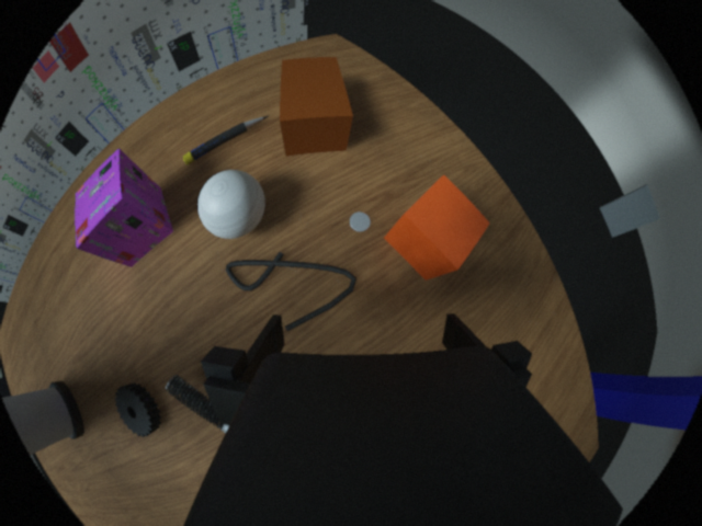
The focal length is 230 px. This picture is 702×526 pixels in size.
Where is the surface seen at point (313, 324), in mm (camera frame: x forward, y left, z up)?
(186, 31, -51)

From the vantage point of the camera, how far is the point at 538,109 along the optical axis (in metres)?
1.496

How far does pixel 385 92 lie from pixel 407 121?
0.061 meters

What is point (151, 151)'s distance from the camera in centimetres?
19.8

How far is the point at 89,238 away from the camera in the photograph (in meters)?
0.099

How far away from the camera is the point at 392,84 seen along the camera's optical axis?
0.863 ft

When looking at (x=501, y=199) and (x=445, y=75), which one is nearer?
(x=501, y=199)

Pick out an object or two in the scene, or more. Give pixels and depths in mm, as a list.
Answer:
- ball (231, 204): 145 mm
- box (121, 213): 114 mm
- gear (142, 408): 126 mm
- block (314, 106): 173 mm
- marker (221, 139): 200 mm
- cube (438, 230): 157 mm

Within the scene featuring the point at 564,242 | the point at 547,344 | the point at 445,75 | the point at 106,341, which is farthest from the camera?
the point at 445,75

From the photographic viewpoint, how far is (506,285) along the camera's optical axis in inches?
8.59

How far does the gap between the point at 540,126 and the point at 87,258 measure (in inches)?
108.58

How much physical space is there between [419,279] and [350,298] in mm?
66

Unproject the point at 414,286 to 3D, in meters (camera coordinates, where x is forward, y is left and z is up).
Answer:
(0.204, -0.057, -0.021)

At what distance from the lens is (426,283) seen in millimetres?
206

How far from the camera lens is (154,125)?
206 millimetres

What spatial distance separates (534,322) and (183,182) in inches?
17.11

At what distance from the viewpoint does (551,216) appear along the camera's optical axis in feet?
3.728

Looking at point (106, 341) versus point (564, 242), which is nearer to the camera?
point (106, 341)
